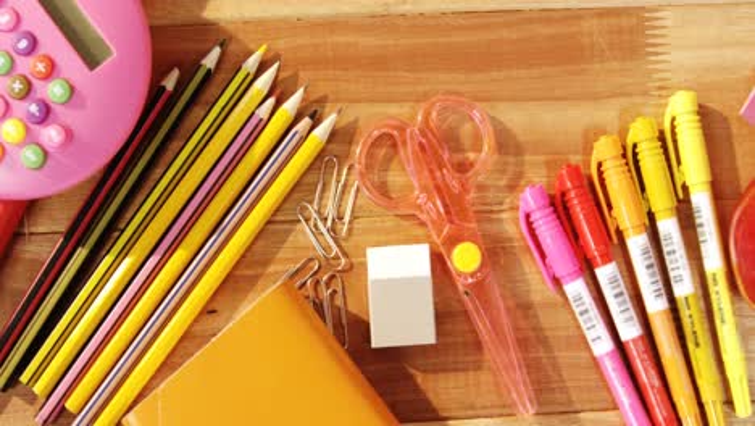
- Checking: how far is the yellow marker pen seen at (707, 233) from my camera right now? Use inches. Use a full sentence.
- In this image, the depth of the yellow marker pen seen at (707, 233) is roughly 22.4 in.
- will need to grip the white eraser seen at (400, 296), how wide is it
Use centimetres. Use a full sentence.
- The white eraser seen at (400, 296) is approximately 2.6 cm in width.
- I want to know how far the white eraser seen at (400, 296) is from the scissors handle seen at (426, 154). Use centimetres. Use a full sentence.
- The direct distance between the white eraser seen at (400, 296) and the scissors handle seen at (426, 154) works out to 6.2 cm.
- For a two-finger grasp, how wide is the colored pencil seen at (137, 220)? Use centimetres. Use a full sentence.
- Measured across, the colored pencil seen at (137, 220) comes to 0.6 cm.
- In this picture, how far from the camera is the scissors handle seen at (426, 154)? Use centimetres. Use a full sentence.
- From the viewpoint of this photo, the scissors handle seen at (426, 154) is 57.3 cm away.
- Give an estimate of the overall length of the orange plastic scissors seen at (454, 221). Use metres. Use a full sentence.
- The estimated length of the orange plastic scissors seen at (454, 221) is 0.134 m.
